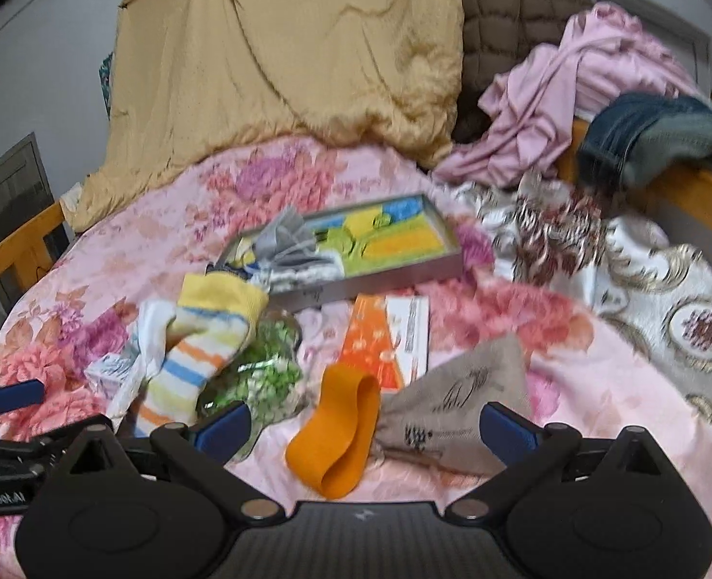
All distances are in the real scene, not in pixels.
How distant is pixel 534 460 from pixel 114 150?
134.5cm

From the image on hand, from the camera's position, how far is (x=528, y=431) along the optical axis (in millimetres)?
91

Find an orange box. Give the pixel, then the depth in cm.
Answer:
(385,340), 32.6 cm

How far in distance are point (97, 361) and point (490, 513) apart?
1.568 feet

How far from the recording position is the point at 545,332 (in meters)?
0.294

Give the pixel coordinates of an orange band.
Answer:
[337, 437]

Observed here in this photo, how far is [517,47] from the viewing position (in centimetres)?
61.2

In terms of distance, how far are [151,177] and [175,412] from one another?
803mm

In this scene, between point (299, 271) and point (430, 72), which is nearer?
point (299, 271)

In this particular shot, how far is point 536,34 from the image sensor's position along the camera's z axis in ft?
2.014

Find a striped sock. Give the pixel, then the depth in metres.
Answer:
[207,350], 0.284 metres

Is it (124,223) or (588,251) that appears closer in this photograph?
(588,251)

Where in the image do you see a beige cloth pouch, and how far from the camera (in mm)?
(458, 408), 222 mm

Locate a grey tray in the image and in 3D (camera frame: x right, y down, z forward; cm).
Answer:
(385, 277), at (3.5, -1.4, 42.5)

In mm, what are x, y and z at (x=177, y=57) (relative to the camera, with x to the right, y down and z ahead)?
(-569, -752, 866)

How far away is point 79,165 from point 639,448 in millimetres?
1833

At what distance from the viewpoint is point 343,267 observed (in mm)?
486

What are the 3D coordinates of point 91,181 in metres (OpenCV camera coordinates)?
(-0.752, -0.324, 0.785)

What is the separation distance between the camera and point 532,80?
0.499m

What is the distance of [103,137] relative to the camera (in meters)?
1.138

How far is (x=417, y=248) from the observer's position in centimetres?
51.5
